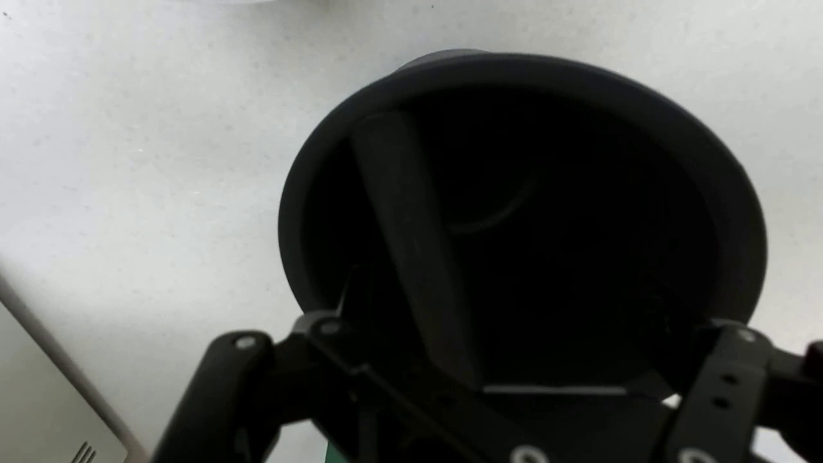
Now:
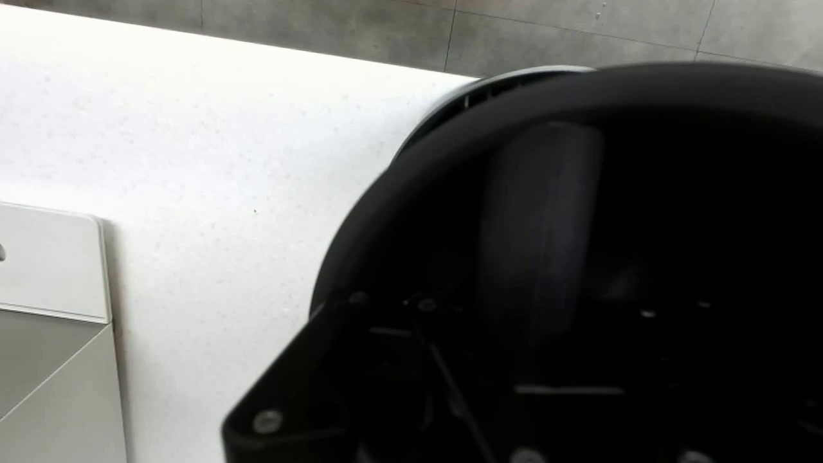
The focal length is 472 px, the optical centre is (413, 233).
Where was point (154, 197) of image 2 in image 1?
out of view
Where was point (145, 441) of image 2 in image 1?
[98, 375]
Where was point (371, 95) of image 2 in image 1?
out of view
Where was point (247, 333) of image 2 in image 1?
[113, 203]
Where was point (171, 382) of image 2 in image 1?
[76, 297]
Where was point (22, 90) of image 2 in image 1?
out of view
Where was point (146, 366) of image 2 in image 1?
[38, 288]
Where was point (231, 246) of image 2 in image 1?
[15, 84]
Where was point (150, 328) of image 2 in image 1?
[7, 239]
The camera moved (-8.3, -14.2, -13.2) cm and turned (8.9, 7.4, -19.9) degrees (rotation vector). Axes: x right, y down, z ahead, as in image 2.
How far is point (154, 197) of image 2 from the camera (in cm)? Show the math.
Match in image 1: out of view, so can't triangulate
Estimated depth ~ 38.9 cm
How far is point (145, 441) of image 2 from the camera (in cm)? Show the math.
Match in image 1: (98, 375)
Lens distortion: small
With the camera's turn undone = (98, 375) rotated by (-8.9, -7.4, 19.9) degrees = (-65, 330)
Shift in x = -65 - 145 = -210 px
Pixels from centre = -65 - 413 = -478 px
Depth = (focal length * move right - pixels from centre * move ahead) / shift = (472 * (-8.3) - (-478) * (-13.2)) / (-210) = (-3917.6 - 6309.6) / (-210) = -10227.2 / (-210) = 48.7 cm
